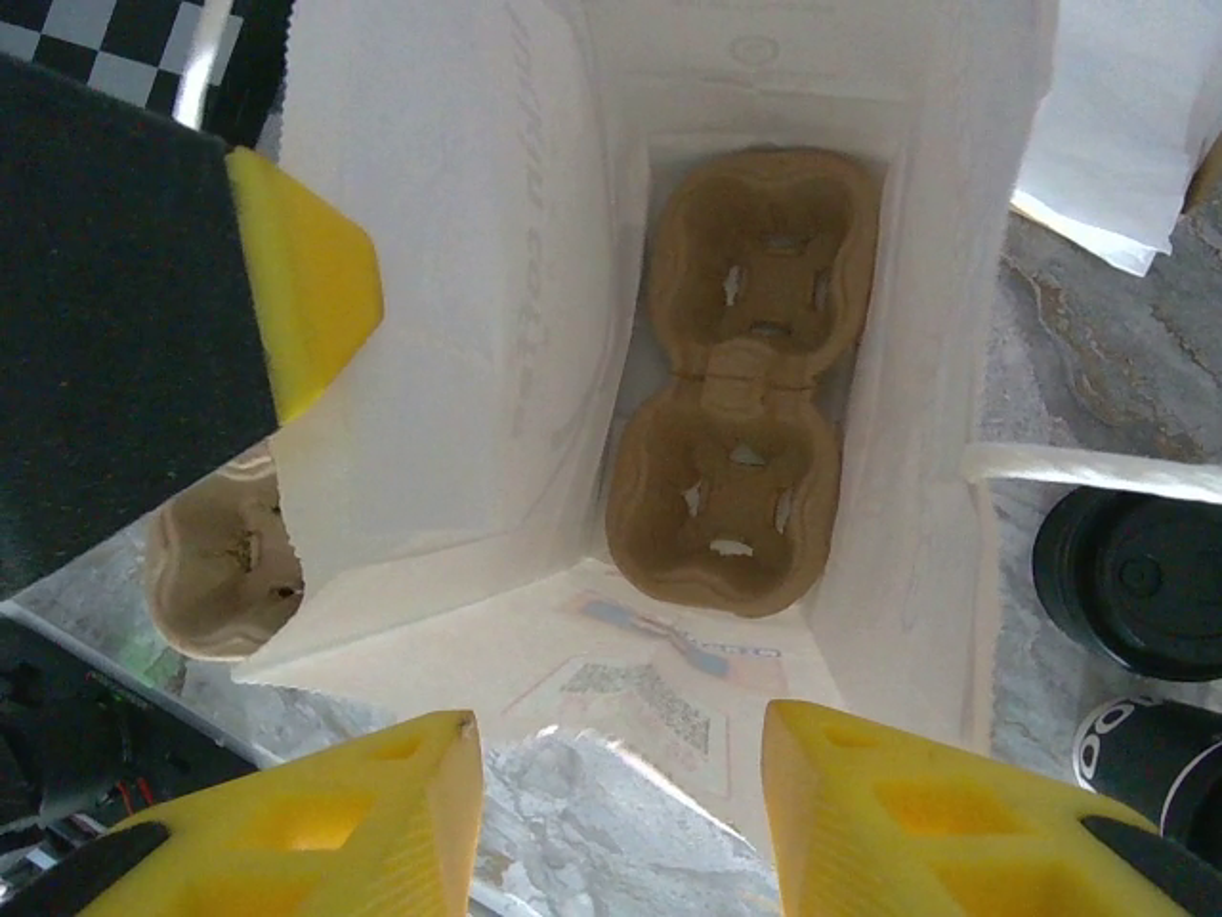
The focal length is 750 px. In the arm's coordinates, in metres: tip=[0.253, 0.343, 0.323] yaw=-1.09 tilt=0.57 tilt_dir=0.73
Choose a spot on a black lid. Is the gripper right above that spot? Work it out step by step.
Black lid: pixel (1127, 564)
Where the gripper would land: (710, 589)
Error right in the image ≈ 0.178 m
Error up in the image ≈ 0.012 m
Image right, in the arm's axes = (cos(yaw), sin(yaw)) = (cos(-1.09), sin(-1.09)) = (0.462, -0.887)
Image up, in the arm's axes = (-sin(yaw), cos(yaw)) = (0.887, 0.462)
Move = error right * image right + error up * image up = 0.178 * (0.462, -0.887) + 0.012 * (0.887, 0.462) = (0.093, -0.152) m
New position = tip + move = (0.253, 0.343) + (0.093, -0.152) = (0.346, 0.191) m
Distance to move = sqrt(0.093^2 + (-0.152)^2) = 0.178 m
Lined up (within 0.02 m)? 0.178 >= 0.02, so no
